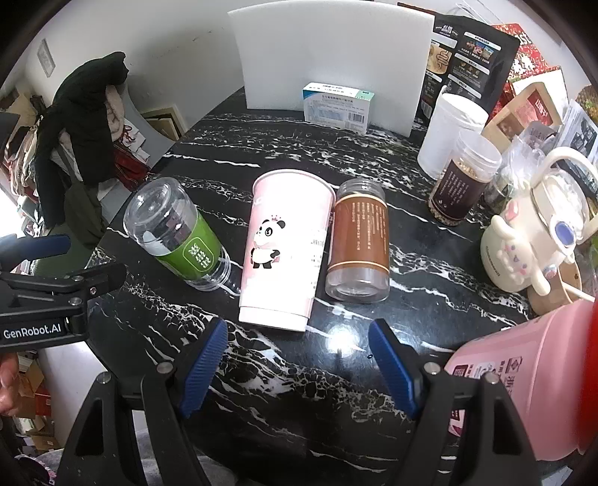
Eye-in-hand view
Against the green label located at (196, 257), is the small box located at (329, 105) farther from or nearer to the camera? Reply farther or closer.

farther

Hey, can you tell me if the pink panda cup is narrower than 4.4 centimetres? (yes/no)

no

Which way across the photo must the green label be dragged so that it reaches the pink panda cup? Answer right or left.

right

